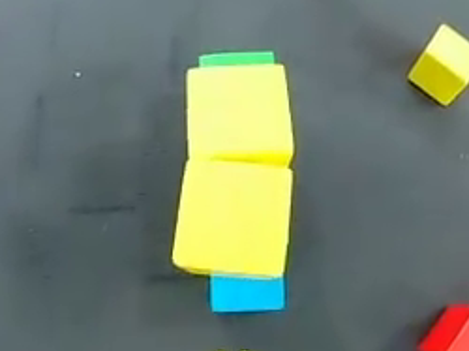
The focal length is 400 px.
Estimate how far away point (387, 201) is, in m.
0.199
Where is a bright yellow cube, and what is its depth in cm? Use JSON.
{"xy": [237, 106], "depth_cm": 11.7}
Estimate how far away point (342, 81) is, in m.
0.215
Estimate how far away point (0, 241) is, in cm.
19.8
